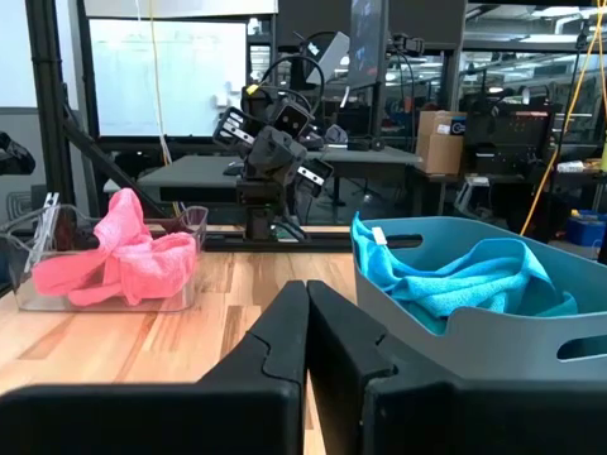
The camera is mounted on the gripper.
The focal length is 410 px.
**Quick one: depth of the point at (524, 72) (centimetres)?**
Around 343.2 centimetres.

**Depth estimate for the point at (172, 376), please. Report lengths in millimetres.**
Depth: 399 millimetres.

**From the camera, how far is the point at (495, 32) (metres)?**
Somewhere near 3.534 metres.

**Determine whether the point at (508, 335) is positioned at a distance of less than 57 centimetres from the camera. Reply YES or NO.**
YES

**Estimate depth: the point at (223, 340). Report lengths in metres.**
About 0.467 metres.

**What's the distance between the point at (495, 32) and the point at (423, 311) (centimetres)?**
Around 384.1 centimetres, point to point.

